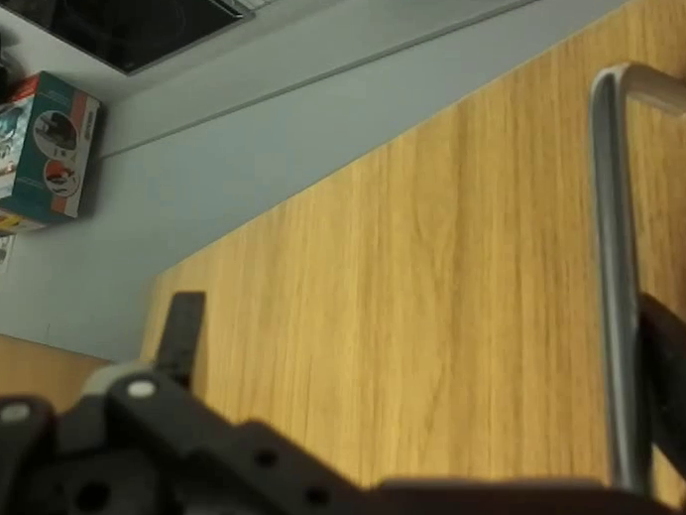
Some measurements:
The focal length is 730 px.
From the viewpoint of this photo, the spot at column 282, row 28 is 42.3 in away.
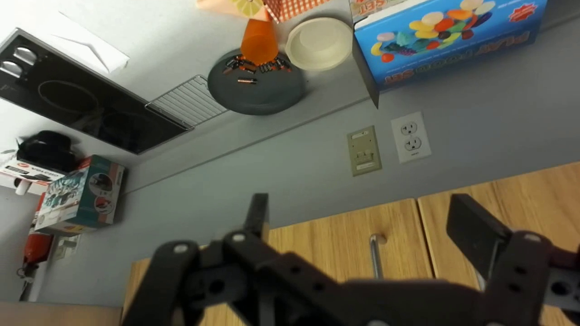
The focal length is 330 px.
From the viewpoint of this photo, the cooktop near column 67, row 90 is 36.2 in away.
